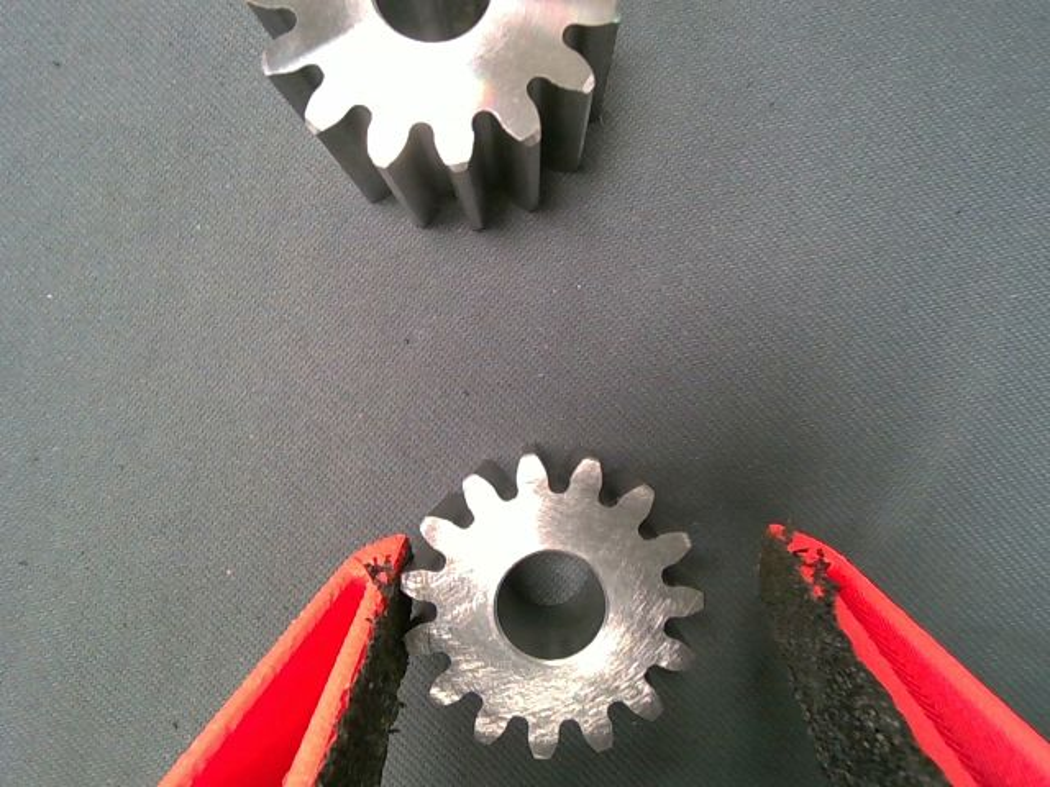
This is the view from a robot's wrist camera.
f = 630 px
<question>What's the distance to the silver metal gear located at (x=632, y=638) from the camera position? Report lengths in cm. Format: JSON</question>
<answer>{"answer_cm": 8.3}</answer>
